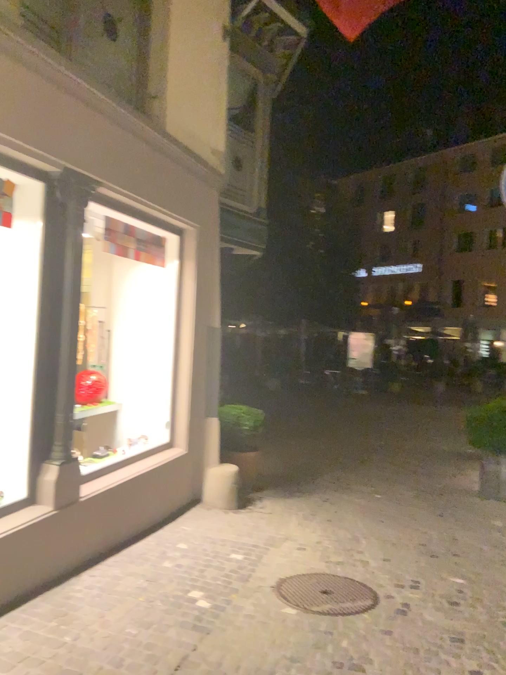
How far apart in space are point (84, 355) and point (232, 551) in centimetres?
205

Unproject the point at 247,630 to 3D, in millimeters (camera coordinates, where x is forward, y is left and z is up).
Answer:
(3316, 25, -1772)

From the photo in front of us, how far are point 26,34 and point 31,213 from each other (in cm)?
111

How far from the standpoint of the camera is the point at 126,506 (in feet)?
14.7

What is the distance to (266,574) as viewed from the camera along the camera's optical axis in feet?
13.7

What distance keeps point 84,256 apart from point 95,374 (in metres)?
0.84

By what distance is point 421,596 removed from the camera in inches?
154

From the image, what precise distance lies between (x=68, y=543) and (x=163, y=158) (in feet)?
10.0

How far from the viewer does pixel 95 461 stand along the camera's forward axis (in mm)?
4320

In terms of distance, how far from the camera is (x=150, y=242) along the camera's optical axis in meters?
4.97

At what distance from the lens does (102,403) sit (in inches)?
162

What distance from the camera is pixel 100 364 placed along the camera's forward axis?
4078 mm

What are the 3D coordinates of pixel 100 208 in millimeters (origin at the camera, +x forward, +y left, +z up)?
(4105, 1110, 890)

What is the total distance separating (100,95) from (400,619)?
13.0ft

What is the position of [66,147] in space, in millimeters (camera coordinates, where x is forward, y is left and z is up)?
(3529, 1170, 1146)

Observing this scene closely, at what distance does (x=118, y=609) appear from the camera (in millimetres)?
3451

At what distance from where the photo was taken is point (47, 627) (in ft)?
10.4
